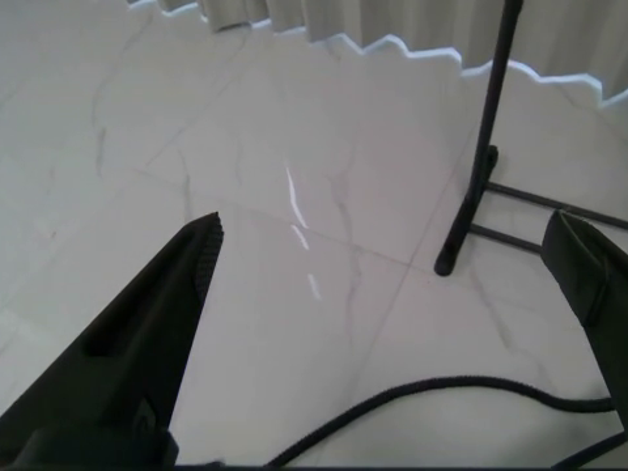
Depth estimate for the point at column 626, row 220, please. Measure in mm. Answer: 910 mm
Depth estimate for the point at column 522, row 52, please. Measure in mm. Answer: 1226 mm
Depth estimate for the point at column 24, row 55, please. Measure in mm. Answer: 1644 mm
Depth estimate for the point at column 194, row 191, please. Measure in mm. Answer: 1150 mm
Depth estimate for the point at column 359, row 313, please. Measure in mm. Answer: 890 mm
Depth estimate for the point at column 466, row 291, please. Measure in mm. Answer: 880 mm
